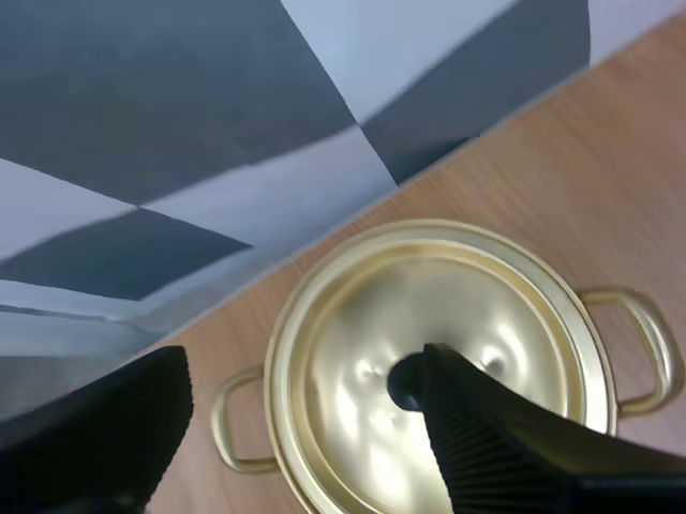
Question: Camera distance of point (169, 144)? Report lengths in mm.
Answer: That's 235 millimetres.

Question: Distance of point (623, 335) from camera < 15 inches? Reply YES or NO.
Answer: YES

